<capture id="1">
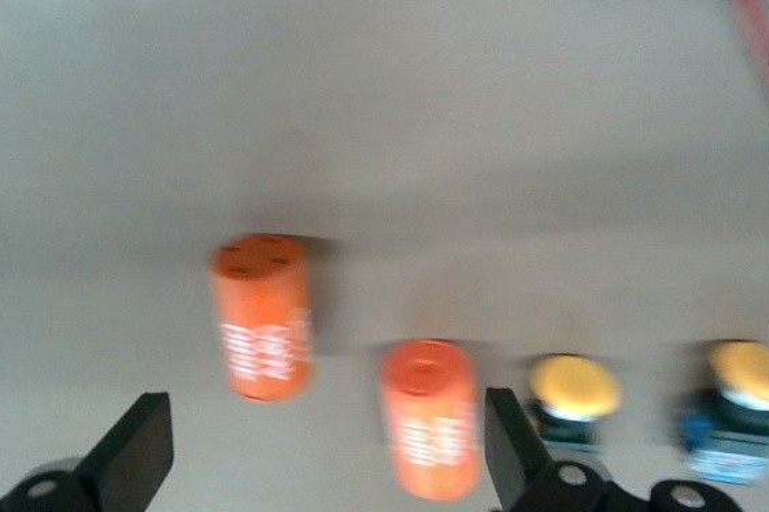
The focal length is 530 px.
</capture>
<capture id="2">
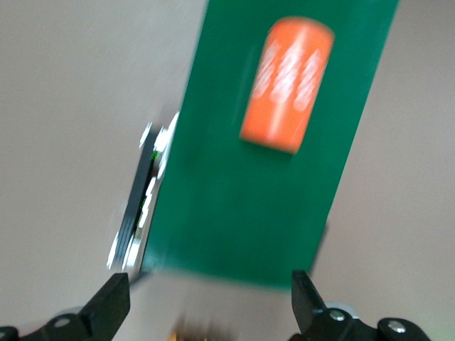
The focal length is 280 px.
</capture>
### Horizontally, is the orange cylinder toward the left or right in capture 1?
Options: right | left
left

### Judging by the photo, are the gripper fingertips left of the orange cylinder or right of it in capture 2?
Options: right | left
left

